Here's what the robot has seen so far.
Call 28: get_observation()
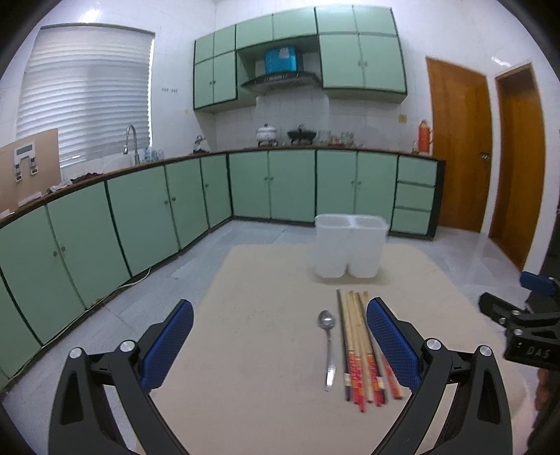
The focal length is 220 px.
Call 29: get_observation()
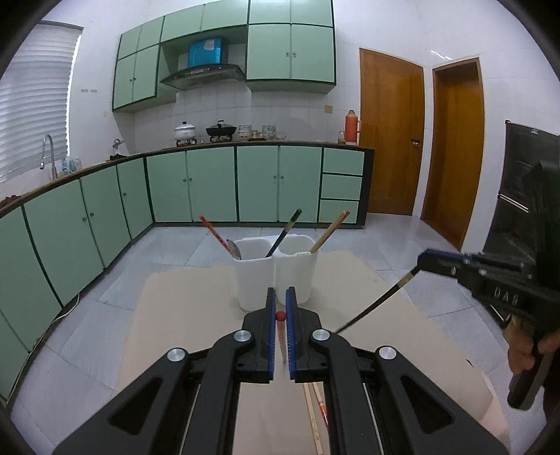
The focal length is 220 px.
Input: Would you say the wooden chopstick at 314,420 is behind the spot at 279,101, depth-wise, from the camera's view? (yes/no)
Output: No.
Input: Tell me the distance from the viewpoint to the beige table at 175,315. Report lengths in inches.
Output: 14.4 in.
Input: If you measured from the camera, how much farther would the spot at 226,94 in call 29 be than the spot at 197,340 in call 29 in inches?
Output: 61.8 in.
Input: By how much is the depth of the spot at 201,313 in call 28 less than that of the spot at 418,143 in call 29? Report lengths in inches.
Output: 66.1 in.
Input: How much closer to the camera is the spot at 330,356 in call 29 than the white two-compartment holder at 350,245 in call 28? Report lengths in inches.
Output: 13.9 in.
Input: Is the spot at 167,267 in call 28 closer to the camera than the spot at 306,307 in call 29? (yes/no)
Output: No.
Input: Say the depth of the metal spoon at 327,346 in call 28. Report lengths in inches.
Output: 11.2 in.
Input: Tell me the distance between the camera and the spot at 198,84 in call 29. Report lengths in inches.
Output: 69.6 in.
